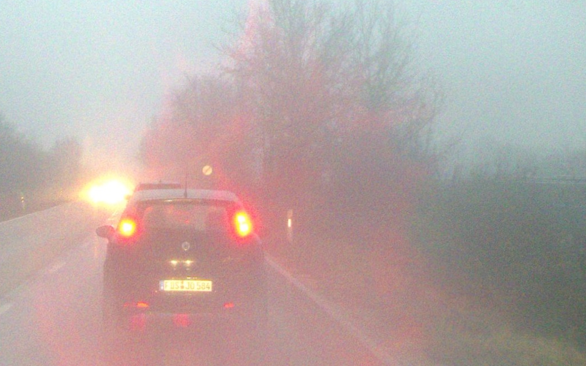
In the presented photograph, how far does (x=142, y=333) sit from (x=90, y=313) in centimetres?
60

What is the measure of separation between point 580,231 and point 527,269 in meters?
1.52

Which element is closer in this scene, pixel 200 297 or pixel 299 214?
pixel 200 297

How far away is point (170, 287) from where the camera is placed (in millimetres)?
18548

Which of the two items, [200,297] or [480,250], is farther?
[480,250]

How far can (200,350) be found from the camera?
18.5m

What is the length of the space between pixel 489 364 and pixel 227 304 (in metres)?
3.76

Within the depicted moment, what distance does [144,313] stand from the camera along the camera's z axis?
60.9 ft

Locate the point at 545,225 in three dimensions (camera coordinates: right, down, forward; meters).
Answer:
(4.57, 0.77, 35.63)

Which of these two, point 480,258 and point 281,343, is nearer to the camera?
point 281,343

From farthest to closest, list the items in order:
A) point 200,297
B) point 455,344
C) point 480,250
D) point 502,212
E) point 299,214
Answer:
point 299,214 → point 502,212 → point 480,250 → point 200,297 → point 455,344

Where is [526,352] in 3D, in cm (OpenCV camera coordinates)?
(192, 138, 1611)

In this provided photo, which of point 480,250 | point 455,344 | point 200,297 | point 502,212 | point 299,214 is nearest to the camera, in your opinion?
point 455,344

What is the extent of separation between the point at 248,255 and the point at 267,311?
56cm

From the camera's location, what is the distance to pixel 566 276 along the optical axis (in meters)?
33.6

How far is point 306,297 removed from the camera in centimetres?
1853

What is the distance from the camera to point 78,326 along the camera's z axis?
720 inches

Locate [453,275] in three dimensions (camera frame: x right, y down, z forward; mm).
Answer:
(3296, 1899, 40344)

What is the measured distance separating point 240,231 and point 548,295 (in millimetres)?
15839

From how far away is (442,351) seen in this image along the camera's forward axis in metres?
17.3

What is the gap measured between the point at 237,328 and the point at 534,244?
53.3 feet

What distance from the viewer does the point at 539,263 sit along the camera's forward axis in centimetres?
3405

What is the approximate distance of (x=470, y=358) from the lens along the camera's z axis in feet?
55.6
